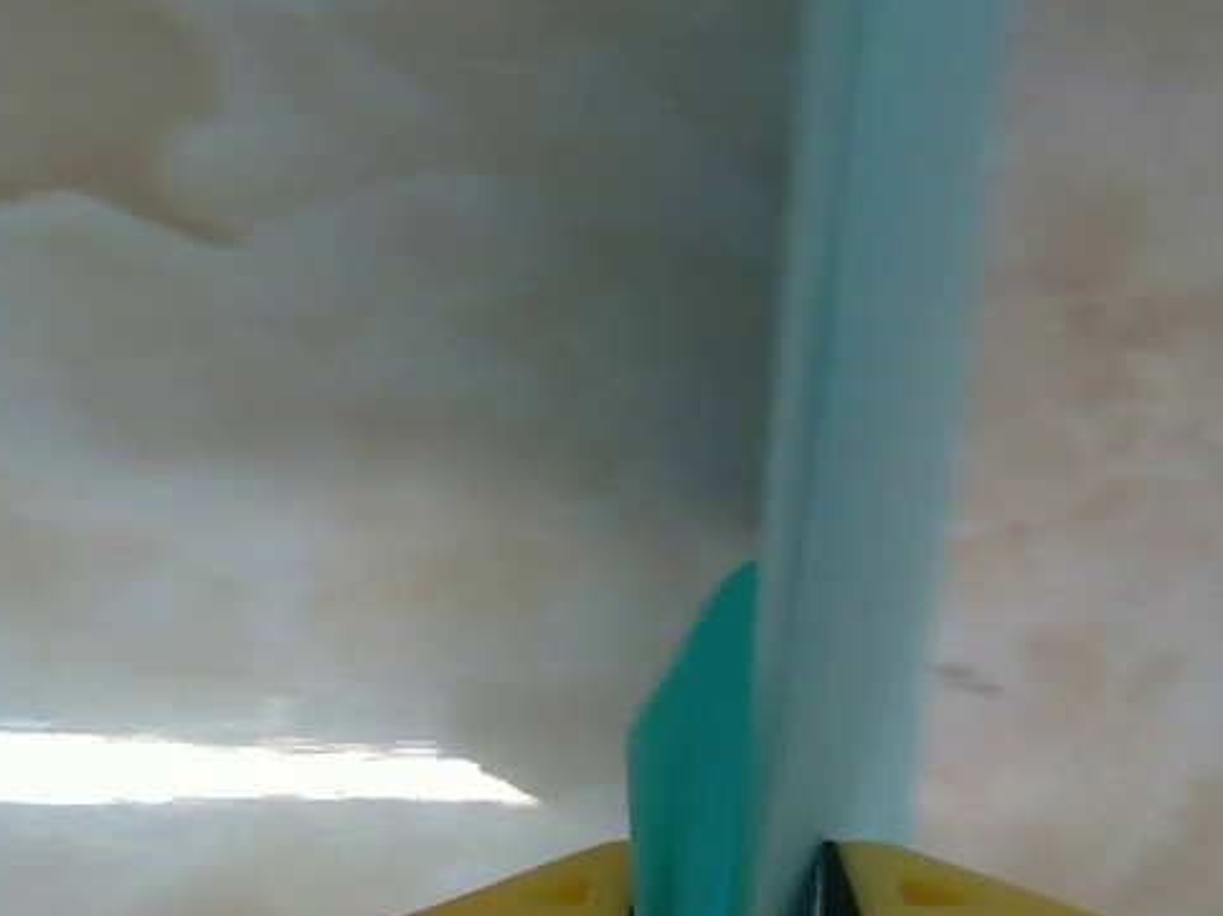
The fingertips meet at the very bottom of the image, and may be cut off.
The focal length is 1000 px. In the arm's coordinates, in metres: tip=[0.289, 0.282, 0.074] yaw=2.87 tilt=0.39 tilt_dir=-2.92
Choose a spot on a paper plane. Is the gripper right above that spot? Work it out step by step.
Paper plane: at (881, 399)
Spot straight below the gripper: (595, 629)
Gap right in the picture ~ 0.047 m
Gap up in the picture ~ 0.033 m
Picture right, in the arm's axes = (cos(yaw), sin(yaw)) = (cos(2.87), sin(2.87)) = (-0.963, 0.268)
Picture up, in the arm's axes = (-sin(yaw), cos(yaw)) = (-0.268, -0.963)
Move = gap right * picture right + gap up * picture up = 0.047 * (-0.963, 0.268) + 0.033 * (-0.268, -0.963) = (-0.054, -0.019) m
Target = tip + move = (0.289, 0.282) + (-0.054, -0.019) = (0.235, 0.263) m
Length of the move = sqrt((-0.054)**2 + (-0.019)**2) = 0.057 m
Lined up (within 0.02 m)? 0.057 >= 0.02, so no
